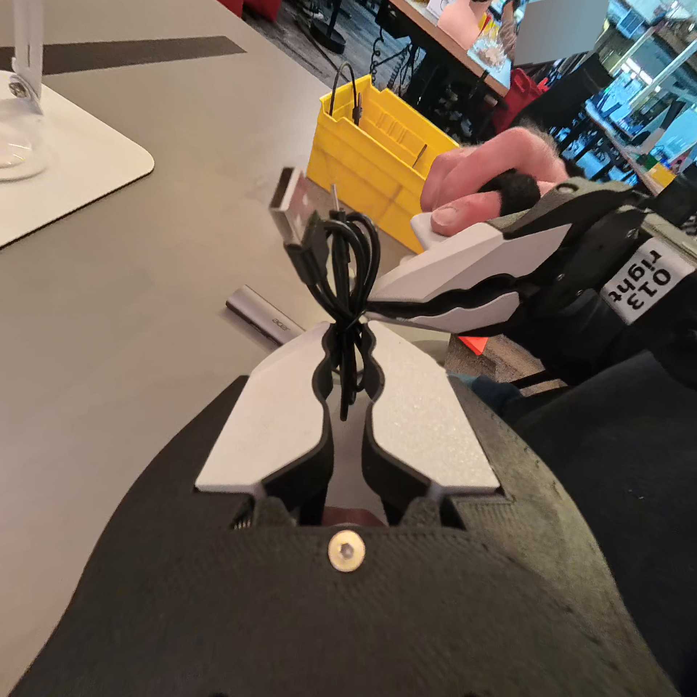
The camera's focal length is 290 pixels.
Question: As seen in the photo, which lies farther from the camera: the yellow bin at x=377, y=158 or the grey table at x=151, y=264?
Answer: The yellow bin, I'd say.

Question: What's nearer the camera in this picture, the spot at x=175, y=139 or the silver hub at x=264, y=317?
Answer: The closer one is the silver hub at x=264, y=317.

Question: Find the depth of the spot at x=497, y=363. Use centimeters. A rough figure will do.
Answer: Roughly 165 cm from the viewpoint.

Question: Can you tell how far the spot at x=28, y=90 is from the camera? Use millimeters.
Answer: 276 mm, roughly.

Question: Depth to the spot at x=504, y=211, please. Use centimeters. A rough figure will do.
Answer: 15 cm.

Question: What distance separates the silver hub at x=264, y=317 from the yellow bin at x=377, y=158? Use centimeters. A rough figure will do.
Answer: Somewhere around 27 cm.

